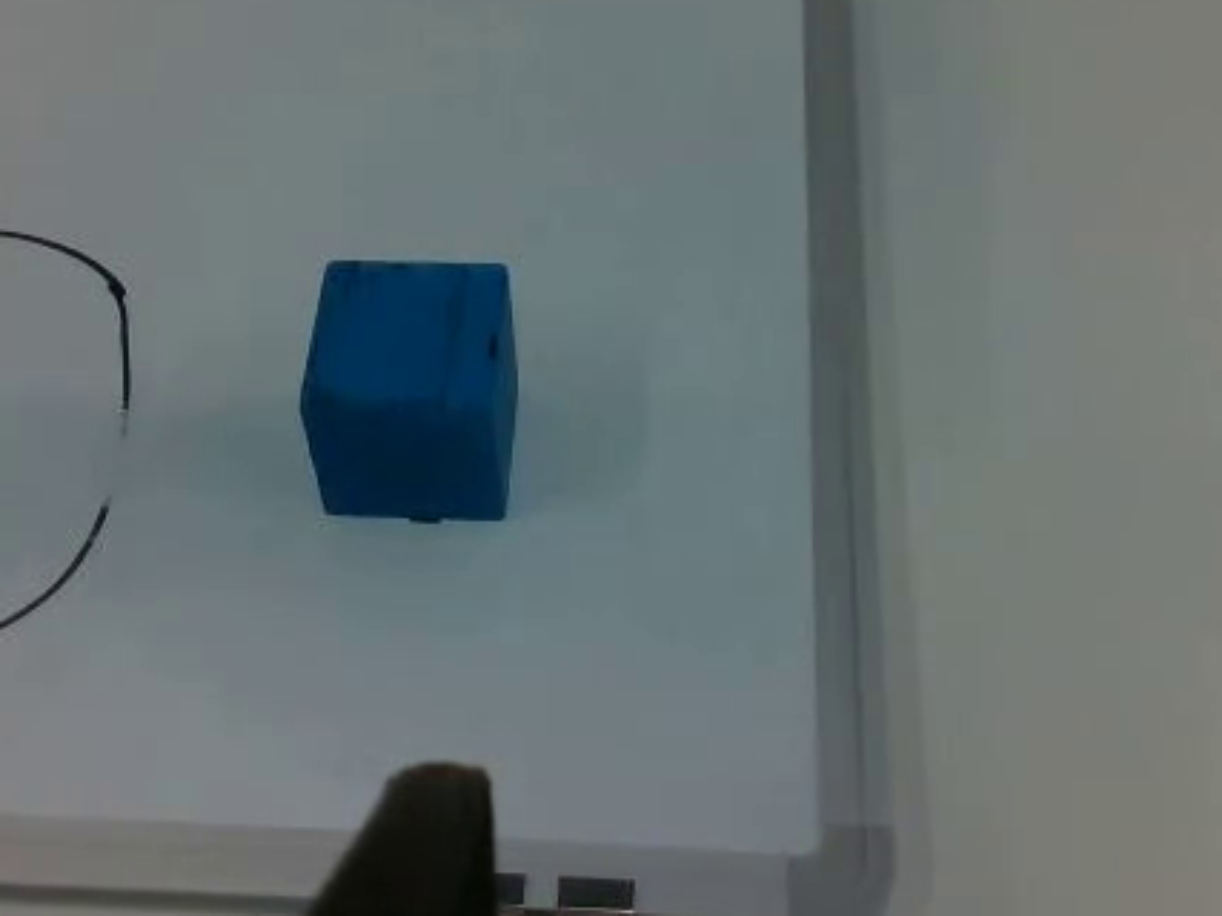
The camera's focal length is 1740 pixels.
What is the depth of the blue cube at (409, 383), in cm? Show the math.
Real size ≈ 6.8 cm
Opposite edges: (409, 264), (409, 519)
Apparent size = 519 - 264 = 255 px
Depth = focal length · real size / apparent size = 1740 · 6.8 / 255 = 46.4 cm
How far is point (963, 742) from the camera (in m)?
0.425
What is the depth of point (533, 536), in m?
0.464
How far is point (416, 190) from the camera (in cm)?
55.2
